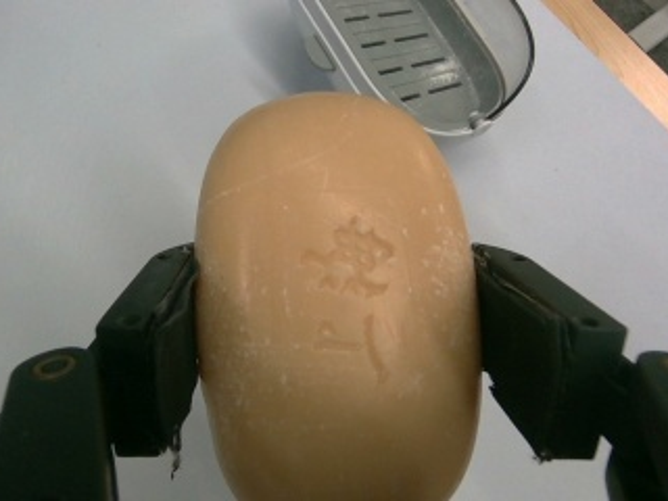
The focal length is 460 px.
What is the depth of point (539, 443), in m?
0.073
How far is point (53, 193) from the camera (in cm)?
21.8
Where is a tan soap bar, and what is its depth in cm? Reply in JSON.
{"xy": [339, 337], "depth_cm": 7.6}
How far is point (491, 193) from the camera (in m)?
0.249
